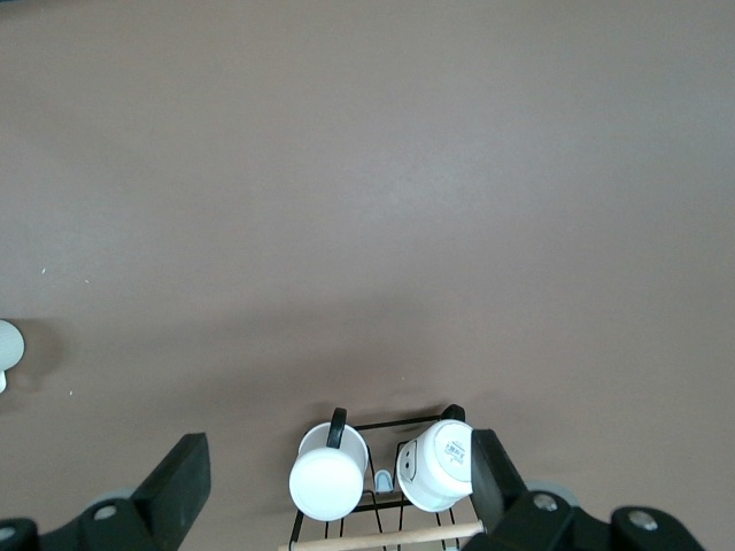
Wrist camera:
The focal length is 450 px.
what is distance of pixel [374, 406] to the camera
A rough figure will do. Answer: 0.66 metres
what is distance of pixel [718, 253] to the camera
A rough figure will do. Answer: 0.64 metres
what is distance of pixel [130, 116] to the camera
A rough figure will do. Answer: 0.62 metres
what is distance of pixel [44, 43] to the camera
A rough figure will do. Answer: 0.61 metres
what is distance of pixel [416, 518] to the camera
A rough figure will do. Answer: 0.66 metres
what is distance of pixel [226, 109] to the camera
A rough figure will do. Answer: 0.62 metres
